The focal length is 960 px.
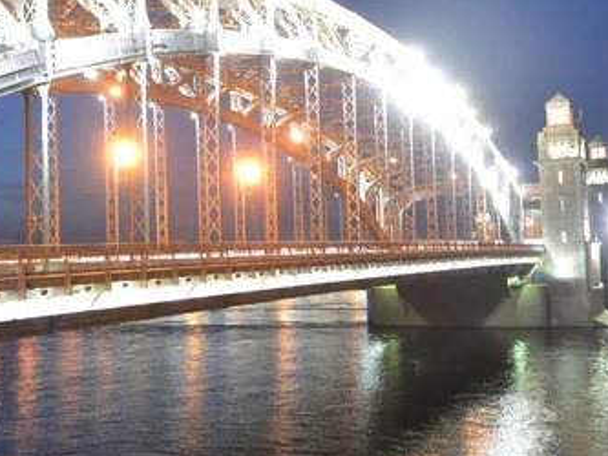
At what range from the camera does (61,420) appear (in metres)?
33.2

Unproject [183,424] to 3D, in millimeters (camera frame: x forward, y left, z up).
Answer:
(33026, 4172, -6784)

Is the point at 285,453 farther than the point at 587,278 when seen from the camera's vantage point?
No

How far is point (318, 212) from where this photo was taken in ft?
127

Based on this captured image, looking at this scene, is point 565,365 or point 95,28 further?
point 565,365

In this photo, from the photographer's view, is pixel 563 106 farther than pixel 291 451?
Yes

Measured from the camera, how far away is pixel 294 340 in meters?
62.9

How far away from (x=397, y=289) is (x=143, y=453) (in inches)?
1645

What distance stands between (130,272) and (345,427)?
44.8 ft

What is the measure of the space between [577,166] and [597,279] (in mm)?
8600

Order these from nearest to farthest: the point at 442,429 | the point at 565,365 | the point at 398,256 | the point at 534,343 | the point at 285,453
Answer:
1. the point at 285,453
2. the point at 442,429
3. the point at 398,256
4. the point at 565,365
5. the point at 534,343

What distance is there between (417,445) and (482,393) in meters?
11.4

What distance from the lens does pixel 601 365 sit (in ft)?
163

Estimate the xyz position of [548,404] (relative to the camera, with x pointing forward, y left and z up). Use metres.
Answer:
(39.38, -9.68, -7.00)

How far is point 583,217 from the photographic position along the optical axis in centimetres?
7349

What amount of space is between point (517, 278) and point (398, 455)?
4580 centimetres

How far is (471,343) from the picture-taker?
200 ft

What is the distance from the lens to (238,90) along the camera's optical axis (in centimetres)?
5738

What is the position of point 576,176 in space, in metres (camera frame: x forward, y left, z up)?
(74.44, -20.46, 3.97)

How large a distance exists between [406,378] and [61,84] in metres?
22.2

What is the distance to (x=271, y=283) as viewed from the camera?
96.5ft

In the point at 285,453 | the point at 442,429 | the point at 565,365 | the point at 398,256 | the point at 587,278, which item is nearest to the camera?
the point at 285,453

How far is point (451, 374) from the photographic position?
47.6 m
